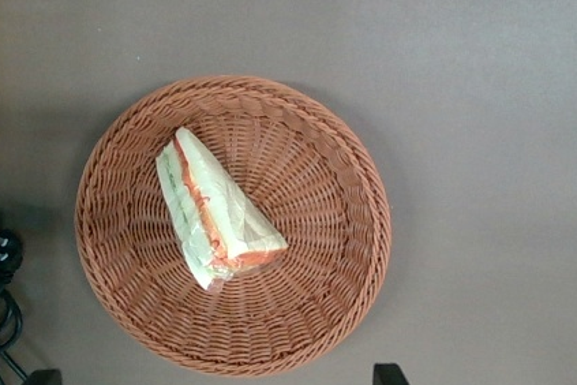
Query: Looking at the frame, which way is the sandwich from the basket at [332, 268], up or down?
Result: up
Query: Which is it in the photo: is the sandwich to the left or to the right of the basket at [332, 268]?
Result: left
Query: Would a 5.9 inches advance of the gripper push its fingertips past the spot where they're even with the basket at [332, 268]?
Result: No.
